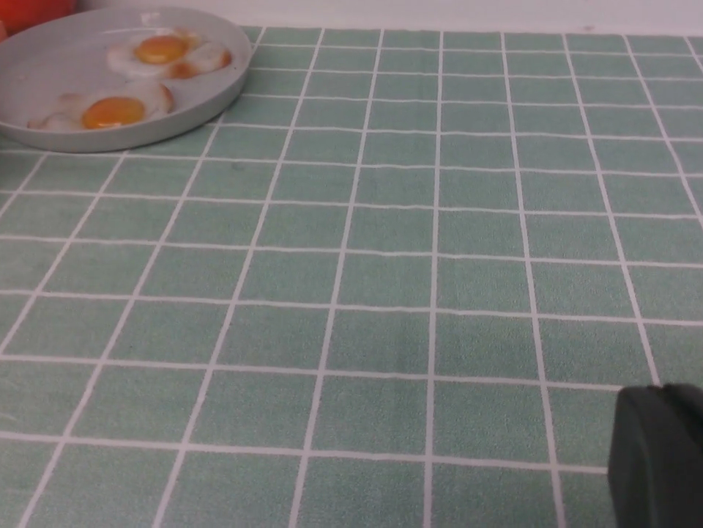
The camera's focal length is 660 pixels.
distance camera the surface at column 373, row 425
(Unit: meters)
The surface at column 373, row 425 lies at roughly 0.269 meters from the camera.
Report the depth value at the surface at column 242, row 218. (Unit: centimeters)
The distance from the camera to the surface at column 242, row 218 is 37.4 centimeters.
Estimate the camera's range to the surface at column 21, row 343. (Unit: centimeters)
The depth of the surface at column 21, row 343 is 31.3 centimeters.
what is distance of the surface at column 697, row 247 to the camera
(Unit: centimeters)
Measured from the camera, the surface at column 697, row 247 is 34.0 centimeters away.
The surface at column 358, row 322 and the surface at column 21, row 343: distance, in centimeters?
In the real scene, the surface at column 358, row 322 and the surface at column 21, row 343 are separated by 15.3 centimeters, point to point.
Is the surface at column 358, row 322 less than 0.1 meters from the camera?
no
